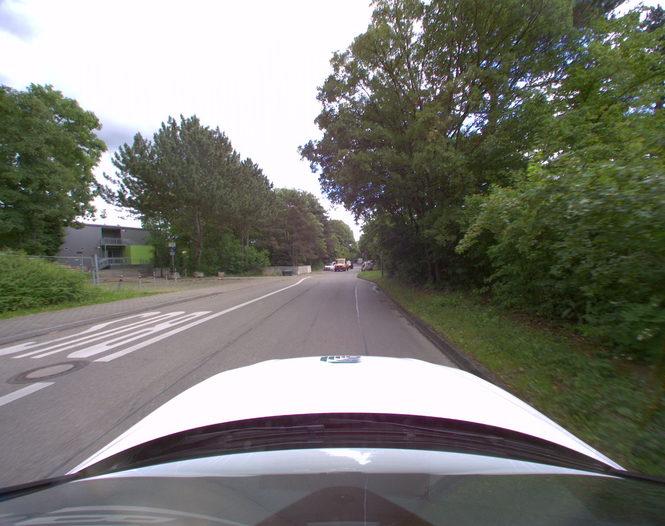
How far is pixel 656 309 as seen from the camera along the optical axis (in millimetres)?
2555

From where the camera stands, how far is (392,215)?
52.3 ft

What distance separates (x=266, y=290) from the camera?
14.1 m

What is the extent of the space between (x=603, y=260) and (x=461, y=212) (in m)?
3.41

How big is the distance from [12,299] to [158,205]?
1201 cm

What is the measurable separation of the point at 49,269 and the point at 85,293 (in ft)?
4.37

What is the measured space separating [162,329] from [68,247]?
49.9 metres

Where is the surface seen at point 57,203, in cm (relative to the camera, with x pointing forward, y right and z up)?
(1997, -2245, 459)

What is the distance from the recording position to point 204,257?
26.8 meters

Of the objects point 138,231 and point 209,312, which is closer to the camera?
point 209,312

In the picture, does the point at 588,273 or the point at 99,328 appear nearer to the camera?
the point at 588,273

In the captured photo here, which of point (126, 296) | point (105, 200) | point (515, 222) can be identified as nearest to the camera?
point (515, 222)

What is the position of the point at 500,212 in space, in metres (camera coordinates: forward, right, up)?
(3.04, 1.99, 0.59)

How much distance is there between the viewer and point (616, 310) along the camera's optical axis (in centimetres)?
275

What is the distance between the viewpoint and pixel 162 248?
34.9 metres

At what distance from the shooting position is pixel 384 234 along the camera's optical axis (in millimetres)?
14825

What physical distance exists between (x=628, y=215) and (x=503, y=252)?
260 centimetres

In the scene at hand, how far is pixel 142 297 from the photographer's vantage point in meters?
11.2

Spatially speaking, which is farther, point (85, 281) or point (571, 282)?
point (85, 281)

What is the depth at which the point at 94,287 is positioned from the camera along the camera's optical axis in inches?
414

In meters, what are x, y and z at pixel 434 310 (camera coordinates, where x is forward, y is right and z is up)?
(6.12, 2.39, -1.19)

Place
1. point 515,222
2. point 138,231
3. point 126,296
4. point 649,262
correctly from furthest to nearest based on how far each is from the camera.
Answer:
point 138,231
point 126,296
point 515,222
point 649,262

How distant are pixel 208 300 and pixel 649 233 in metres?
12.3
